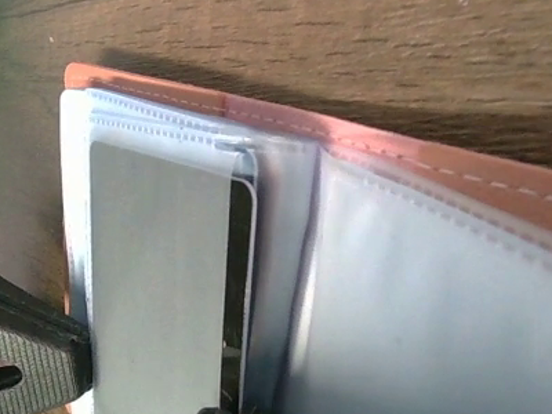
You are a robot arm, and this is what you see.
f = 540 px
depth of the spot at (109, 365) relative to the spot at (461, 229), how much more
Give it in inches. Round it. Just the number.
2
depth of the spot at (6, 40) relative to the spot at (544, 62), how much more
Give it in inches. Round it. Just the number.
5
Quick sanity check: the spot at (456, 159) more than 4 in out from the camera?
no
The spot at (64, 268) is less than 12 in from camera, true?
yes
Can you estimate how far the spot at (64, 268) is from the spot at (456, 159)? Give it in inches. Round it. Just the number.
5
